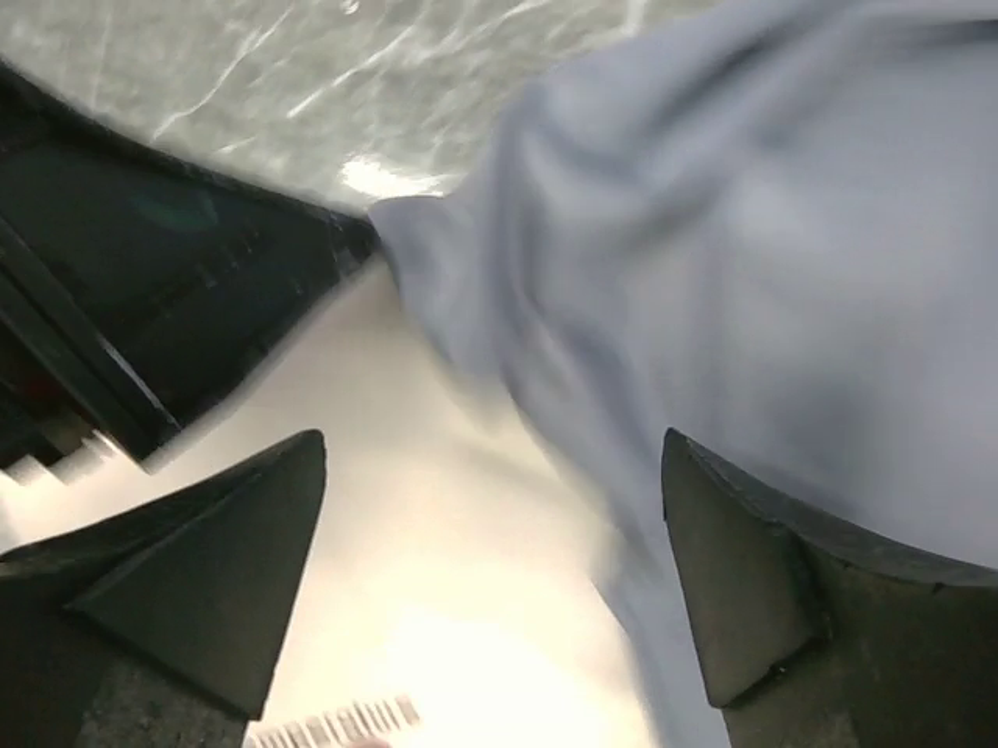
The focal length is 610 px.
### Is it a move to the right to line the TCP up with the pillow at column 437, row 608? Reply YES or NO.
NO

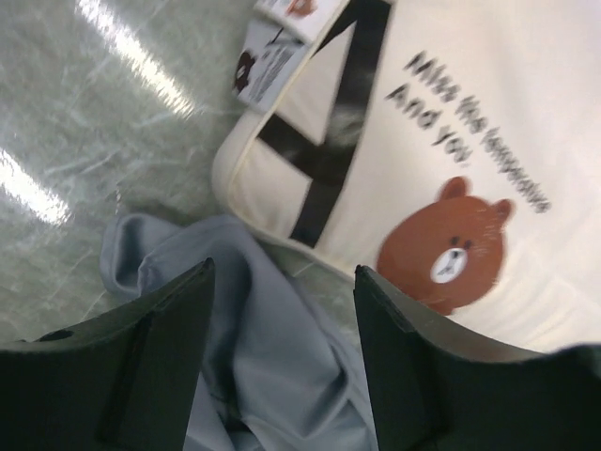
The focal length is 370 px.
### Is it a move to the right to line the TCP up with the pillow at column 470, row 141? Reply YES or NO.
YES

